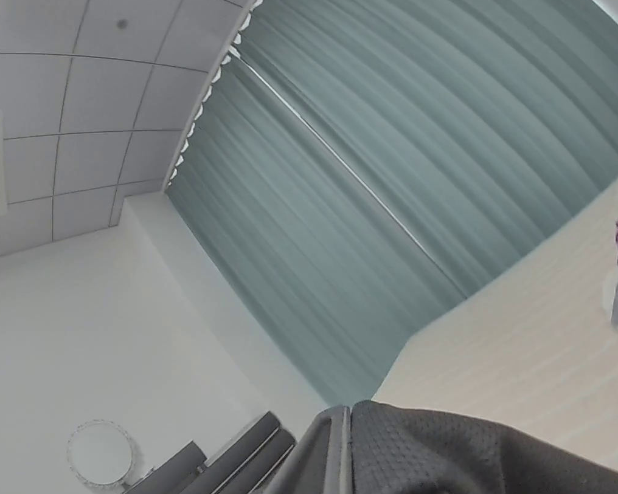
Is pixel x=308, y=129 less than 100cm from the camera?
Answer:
Nope
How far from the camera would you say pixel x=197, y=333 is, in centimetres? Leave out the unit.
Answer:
269.0
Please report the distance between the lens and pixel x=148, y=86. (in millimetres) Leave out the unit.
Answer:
2133
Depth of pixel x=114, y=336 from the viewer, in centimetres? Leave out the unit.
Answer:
242.5
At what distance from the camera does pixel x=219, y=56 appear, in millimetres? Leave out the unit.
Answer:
2336
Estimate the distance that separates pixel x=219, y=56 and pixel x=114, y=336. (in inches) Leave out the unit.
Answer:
97.5
